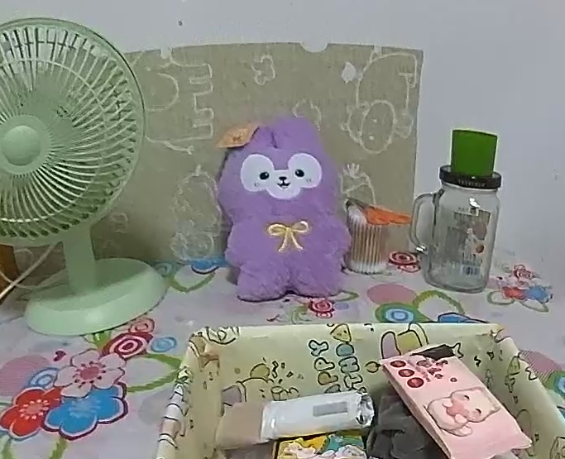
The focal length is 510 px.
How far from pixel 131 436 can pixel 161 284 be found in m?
0.259

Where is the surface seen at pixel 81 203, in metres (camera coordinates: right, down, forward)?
(-0.183, -0.031, 0.444)

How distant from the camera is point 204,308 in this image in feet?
1.777

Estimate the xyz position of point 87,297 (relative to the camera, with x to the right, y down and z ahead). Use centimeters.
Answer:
(-21.6, 6.6, 53.2)

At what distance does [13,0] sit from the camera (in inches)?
21.72

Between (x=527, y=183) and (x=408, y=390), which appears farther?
(x=527, y=183)

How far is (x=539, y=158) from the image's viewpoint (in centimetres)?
67.5

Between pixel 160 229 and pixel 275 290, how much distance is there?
0.677ft

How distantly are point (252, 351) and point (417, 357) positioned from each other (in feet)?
0.315

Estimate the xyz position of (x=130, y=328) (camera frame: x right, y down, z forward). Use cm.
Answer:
(-15.8, 9.7, 50.2)

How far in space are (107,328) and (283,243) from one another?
0.205m

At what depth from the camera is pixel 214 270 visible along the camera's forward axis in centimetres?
63.4

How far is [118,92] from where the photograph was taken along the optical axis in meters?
0.421

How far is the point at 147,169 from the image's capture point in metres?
0.641

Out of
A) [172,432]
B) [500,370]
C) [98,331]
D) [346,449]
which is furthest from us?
[98,331]

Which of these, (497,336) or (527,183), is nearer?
(497,336)

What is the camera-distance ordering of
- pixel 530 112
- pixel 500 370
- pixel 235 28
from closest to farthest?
pixel 500 370 → pixel 235 28 → pixel 530 112

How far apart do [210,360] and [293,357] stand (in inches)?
1.93

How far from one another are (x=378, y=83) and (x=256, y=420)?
48.5 centimetres

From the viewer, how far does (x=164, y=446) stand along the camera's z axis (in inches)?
7.93

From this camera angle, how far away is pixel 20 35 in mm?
374

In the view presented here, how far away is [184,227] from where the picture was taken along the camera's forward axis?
668mm

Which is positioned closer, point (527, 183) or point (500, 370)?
point (500, 370)
